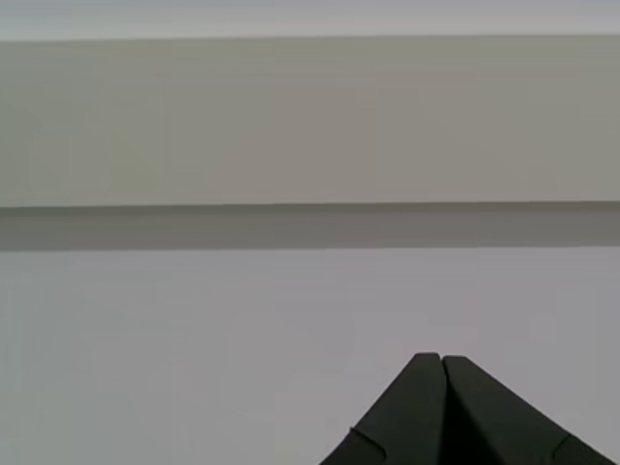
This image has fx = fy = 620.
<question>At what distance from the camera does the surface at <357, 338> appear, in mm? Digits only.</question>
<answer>540</answer>
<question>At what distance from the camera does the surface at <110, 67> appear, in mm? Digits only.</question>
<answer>480</answer>
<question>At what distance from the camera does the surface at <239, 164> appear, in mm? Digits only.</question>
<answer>487</answer>
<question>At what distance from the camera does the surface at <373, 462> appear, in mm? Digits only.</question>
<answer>64</answer>
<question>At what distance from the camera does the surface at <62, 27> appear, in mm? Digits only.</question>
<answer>488</answer>
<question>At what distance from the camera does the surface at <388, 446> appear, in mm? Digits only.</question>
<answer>68</answer>
